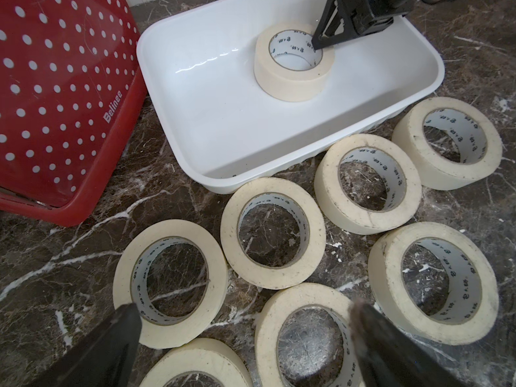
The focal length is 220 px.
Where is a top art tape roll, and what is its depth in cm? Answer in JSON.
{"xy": [285, 81], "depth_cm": 31.0}
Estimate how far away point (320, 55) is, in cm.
33.2
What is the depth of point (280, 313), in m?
0.218
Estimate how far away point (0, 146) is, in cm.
17.3
